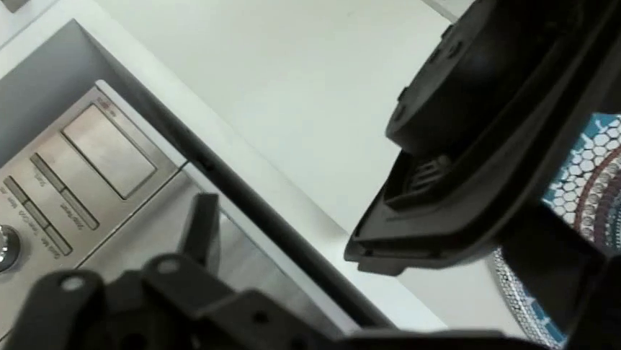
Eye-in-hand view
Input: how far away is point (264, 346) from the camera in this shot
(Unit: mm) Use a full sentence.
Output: Point (264, 346) appears at a camera distance of 85 millimetres.
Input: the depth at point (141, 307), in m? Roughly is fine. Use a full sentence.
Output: The distance between the lens and point (141, 307) is 0.11 metres.
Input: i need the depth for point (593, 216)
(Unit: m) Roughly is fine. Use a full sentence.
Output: Point (593, 216) has a depth from the camera of 0.62 metres.
